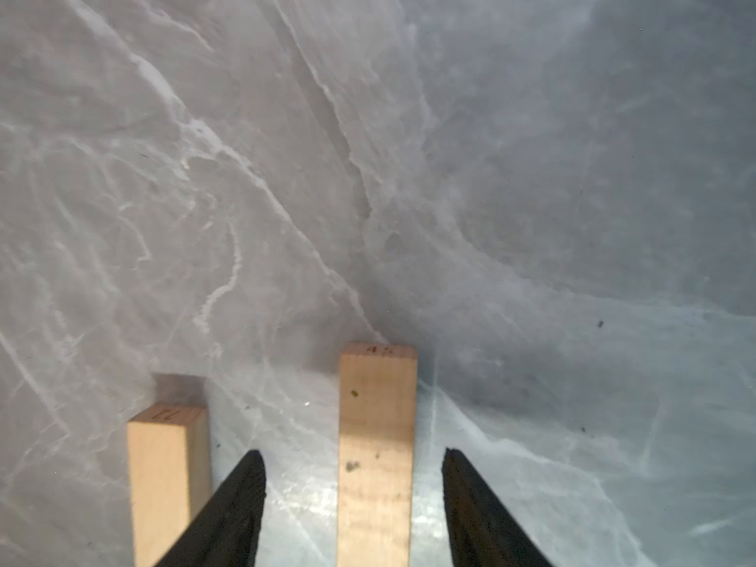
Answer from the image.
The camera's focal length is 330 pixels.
What's the depth of the short bar at (x=377, y=392) in this frame?
1. 238 mm
2. 360 mm
3. 158 mm
4. 105 mm
4
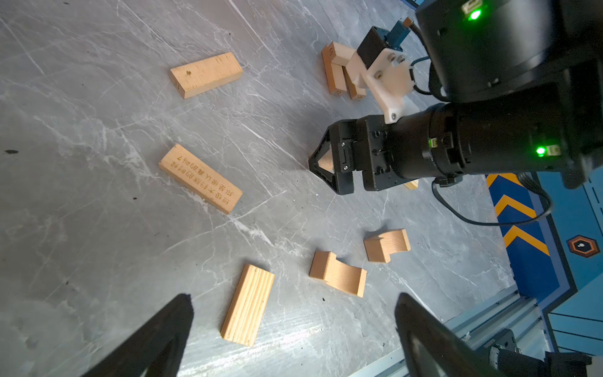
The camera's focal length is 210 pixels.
What's the depth of the grooved flat wooden slab in this frame?
1. 196 mm
2. 390 mm
3. 99 mm
1
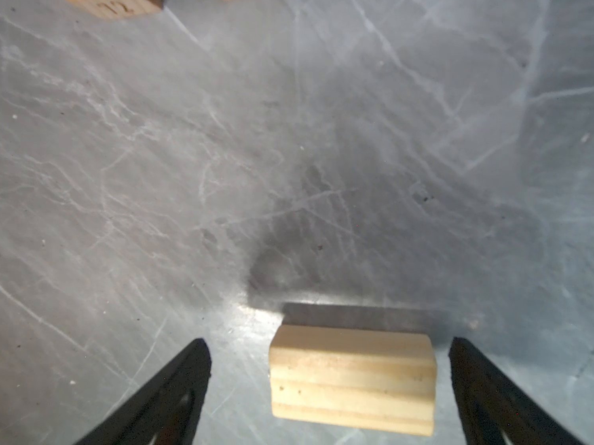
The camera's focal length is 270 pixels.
What's the depth of the short block in this frame?
1. 57 mm
2. 92 mm
2
